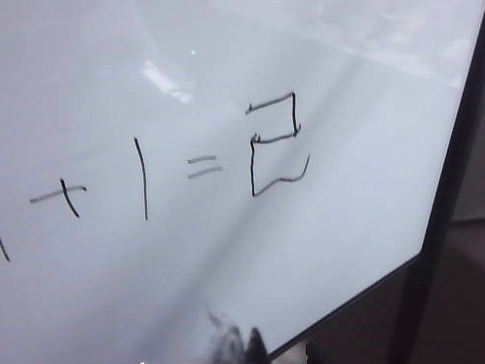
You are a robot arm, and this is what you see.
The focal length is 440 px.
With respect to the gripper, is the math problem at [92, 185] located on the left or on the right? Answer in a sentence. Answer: To bring the tool in line with the math problem at [92, 185], nudge it left.
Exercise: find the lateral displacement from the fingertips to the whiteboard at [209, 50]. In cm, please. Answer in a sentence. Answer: The off-center distance of the whiteboard at [209, 50] from the gripper centerline is 4.6 centimetres to the left.
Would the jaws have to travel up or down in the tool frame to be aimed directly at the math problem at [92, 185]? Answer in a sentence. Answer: For pointing at the math problem at [92, 185], the required vertical shift in the gripper frame is down.
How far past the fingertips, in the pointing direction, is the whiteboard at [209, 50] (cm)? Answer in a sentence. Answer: Along where the gripper points, the separation between its tips and the whiteboard at [209, 50] is 24.9 centimetres.
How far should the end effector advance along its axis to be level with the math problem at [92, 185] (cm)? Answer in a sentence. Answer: Along where the gripper points, the separation between its tips and the math problem at [92, 185] is 19.2 centimetres.
